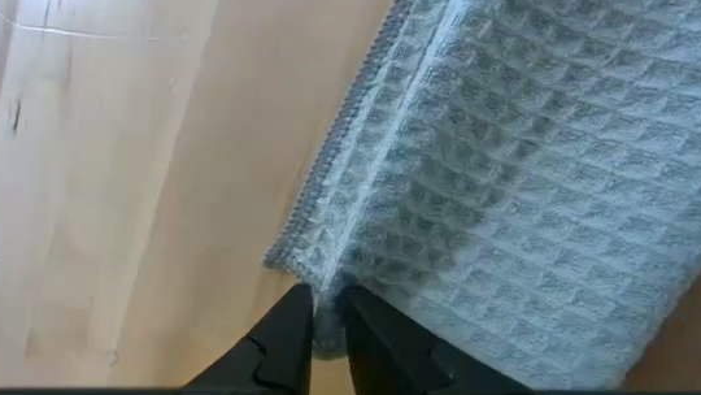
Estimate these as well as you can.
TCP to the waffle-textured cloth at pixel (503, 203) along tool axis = 0.7 cm
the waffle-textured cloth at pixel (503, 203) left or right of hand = Right
